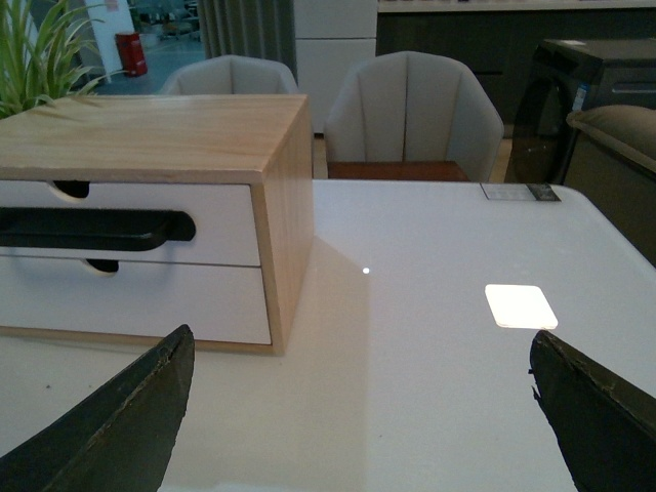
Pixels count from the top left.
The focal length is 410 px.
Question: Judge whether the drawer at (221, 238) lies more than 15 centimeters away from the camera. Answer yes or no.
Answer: Yes

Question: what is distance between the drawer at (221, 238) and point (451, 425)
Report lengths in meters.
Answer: 0.275

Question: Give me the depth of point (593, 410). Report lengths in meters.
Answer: 0.078

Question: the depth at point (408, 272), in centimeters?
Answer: 59.0

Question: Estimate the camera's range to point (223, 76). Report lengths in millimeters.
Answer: 1244

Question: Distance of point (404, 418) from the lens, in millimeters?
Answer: 390

